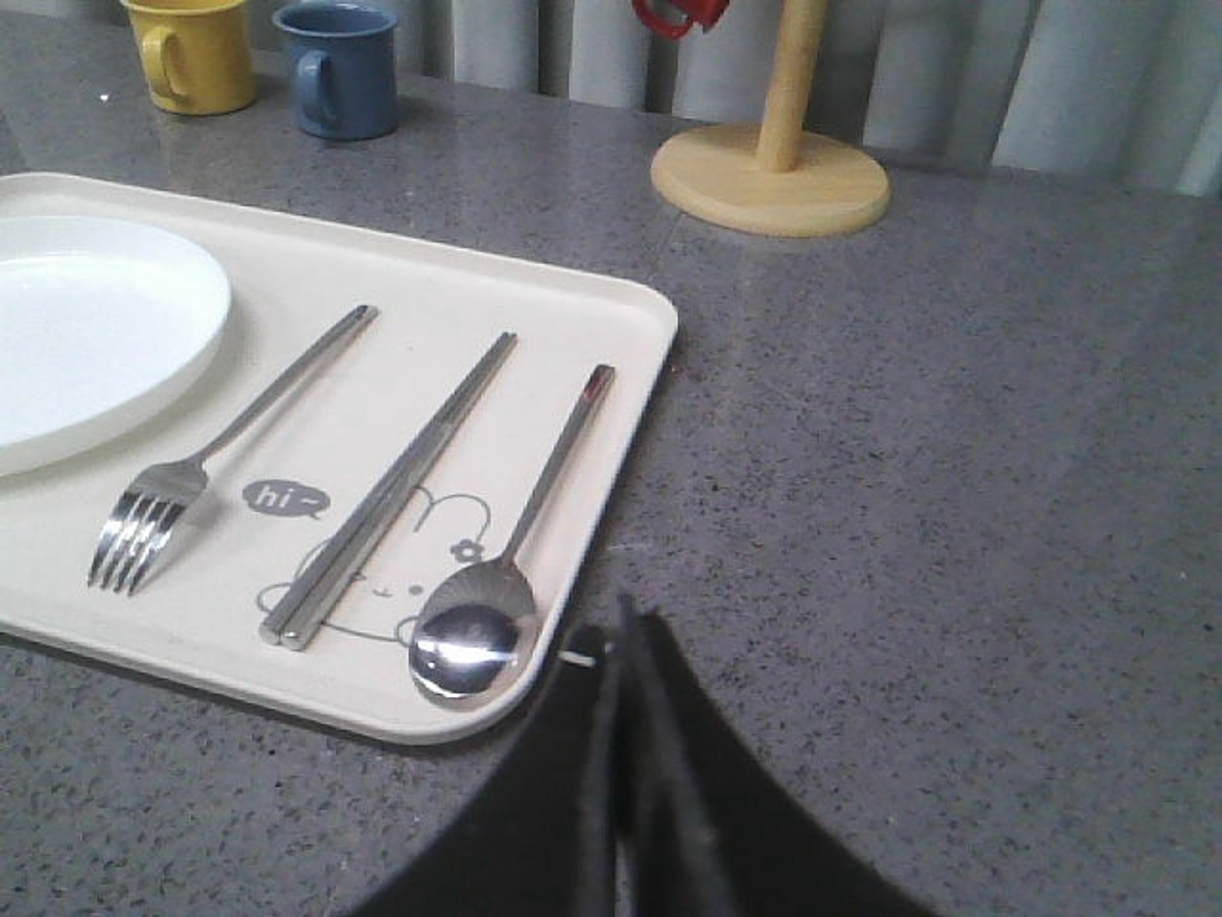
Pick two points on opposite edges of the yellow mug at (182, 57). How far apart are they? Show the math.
Physical size ≈ 7.0 cm
Endpoints: (140, 57), (251, 57)
Apparent size = 251 - 140 = 111 px
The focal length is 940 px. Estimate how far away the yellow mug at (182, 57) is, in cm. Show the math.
Distance = focal length × physical size / apparent size = 940 × 7.0 / 111 = 59.3 cm
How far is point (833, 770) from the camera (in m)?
0.269
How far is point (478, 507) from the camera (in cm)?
34.4
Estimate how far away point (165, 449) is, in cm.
35.4
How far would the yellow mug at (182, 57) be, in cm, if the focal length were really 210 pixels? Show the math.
Distance = focal length × physical size / apparent size = 210 × 7.0 / 111 = 13.2 cm
